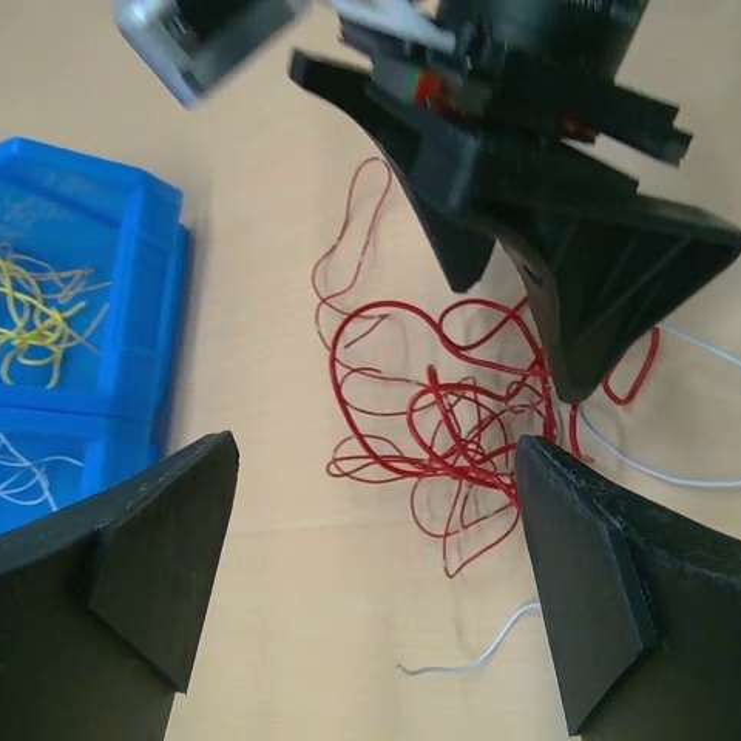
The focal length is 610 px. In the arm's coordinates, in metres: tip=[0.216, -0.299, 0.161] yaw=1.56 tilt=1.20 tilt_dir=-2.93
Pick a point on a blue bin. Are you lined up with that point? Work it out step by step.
Blue bin: at (70, 209)
Spot straight below the gripper: (551, 483)
Error right in the picture ≈ -0.290 m
Error up in the picture ≈ 0.191 m
Picture right, in the arm's axes = (cos(yaw), sin(yaw)) = (cos(1.56), sin(1.56)) = (0.011, 1.000)
Picture up, in the arm's axes = (-sin(yaw), cos(yaw)) = (-1.000, 0.011)
Move = error right · picture right + error up · picture up = -0.290 · (0.011, 1.000) + 0.191 · (-1.000, 0.011) = (-0.194, -0.288) m
Target = tip + move = (0.216, -0.299) + (-0.194, -0.288) = (0.022, -0.587) m
Distance to move = √((-0.194)² + (-0.288)²) = 0.347 m
Lined up (within 0.02 m)? 0.347 ≥ 0.02, so no
